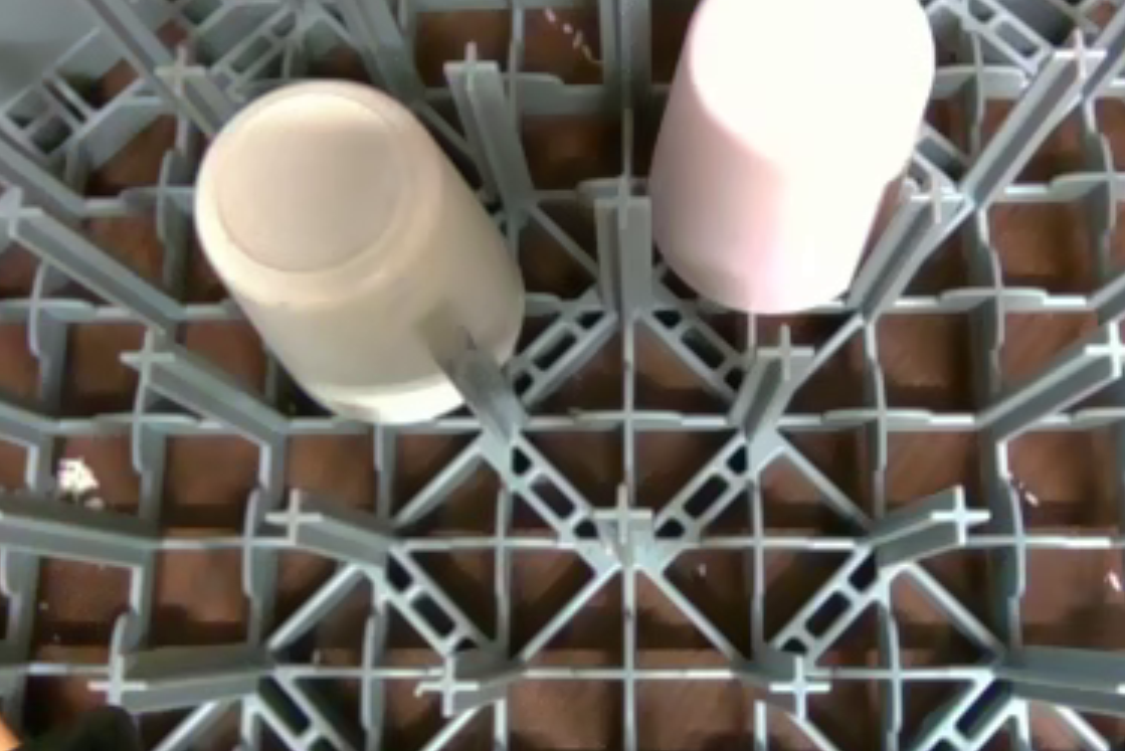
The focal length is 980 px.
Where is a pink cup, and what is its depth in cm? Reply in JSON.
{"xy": [797, 98], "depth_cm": 22.0}
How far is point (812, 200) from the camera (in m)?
0.233
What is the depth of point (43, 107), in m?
0.335
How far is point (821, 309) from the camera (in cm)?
30.9
